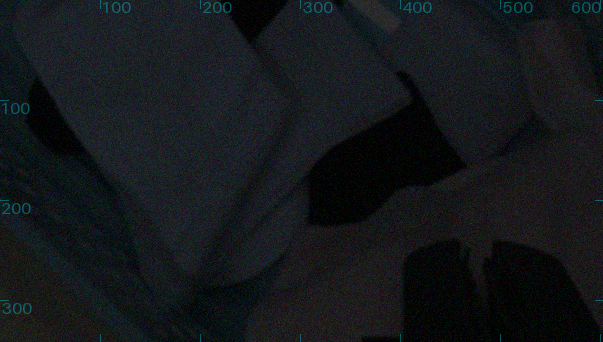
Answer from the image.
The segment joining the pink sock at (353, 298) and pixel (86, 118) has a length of 206 mm.
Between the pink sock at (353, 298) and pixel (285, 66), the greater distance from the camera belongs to pixel (285, 66).
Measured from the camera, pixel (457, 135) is 298 mm away.
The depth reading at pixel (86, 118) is 311 mm.
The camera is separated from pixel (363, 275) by 135 mm.
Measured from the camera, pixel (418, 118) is 292 mm away.
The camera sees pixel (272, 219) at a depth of 291 mm.
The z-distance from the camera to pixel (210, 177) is 284 mm.
